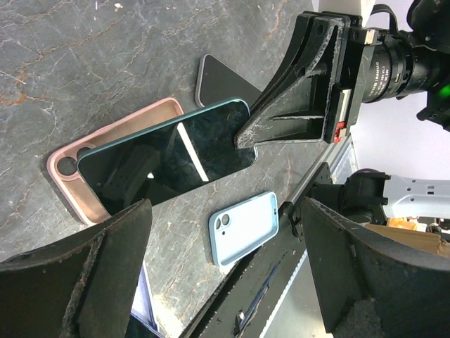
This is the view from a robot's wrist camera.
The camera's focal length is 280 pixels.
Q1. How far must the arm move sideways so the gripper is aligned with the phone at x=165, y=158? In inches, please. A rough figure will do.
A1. left 2 in

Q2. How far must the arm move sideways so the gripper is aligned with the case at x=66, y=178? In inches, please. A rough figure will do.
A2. left 5 in

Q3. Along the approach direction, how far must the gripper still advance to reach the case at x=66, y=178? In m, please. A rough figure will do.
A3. 0.06 m

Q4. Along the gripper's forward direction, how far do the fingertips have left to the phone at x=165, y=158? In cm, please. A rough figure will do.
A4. 7 cm

